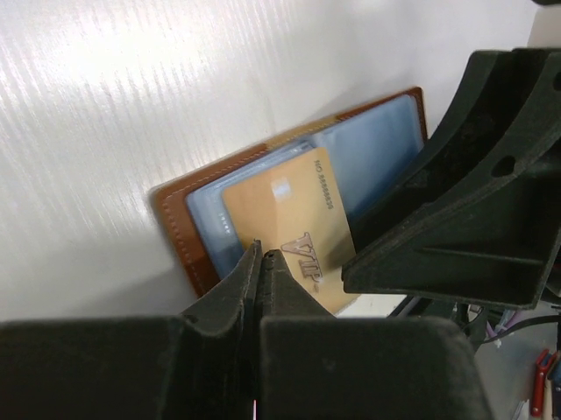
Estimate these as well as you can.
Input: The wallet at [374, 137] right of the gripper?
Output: Yes.
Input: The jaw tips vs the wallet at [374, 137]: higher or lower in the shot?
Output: Lower.
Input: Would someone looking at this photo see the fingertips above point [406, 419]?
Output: Yes.
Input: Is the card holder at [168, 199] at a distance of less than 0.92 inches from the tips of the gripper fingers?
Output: No.
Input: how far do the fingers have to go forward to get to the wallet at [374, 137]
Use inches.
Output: Approximately 2.5 inches.
